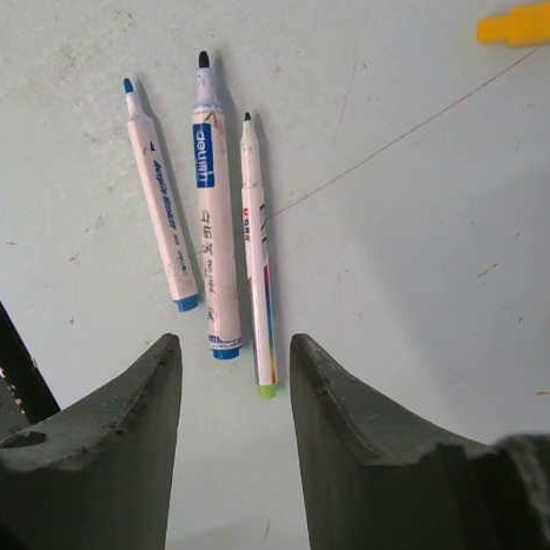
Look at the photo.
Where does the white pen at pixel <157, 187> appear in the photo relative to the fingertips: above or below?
above
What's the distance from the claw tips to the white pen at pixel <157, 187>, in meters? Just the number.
0.114
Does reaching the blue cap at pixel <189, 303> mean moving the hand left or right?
left
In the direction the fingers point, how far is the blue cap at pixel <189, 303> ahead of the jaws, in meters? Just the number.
0.067
